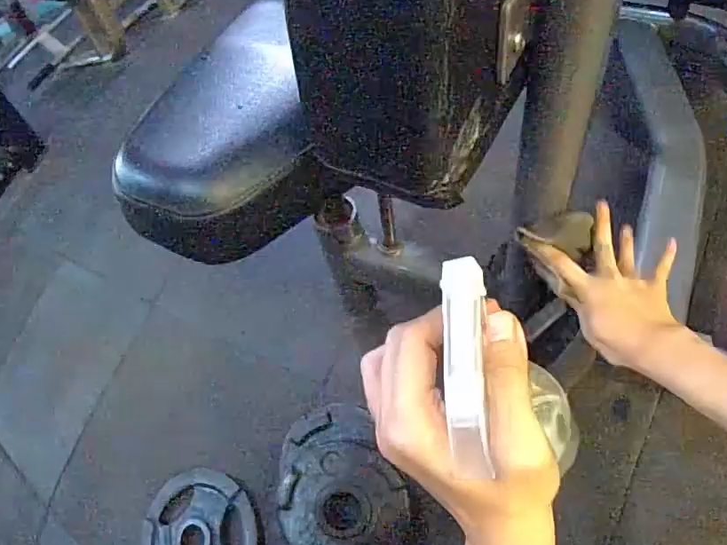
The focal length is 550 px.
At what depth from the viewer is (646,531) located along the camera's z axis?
585 mm

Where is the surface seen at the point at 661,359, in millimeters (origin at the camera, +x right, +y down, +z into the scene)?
(214, 59, 351)

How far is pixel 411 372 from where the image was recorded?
0.741ft

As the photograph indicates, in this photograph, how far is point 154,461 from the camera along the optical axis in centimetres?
87.8

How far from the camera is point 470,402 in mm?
202

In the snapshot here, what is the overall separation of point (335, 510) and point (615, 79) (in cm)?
91.9

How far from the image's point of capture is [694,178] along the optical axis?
2.539 ft

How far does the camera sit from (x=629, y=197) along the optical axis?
32.51 inches

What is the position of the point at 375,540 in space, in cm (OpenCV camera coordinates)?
(0.3, 33.5, 63.6)

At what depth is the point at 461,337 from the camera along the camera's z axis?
0.705 feet

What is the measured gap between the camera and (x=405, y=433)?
0.713 feet

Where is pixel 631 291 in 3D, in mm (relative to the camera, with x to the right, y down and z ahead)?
(214, 11, 403)

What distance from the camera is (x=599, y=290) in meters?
0.418
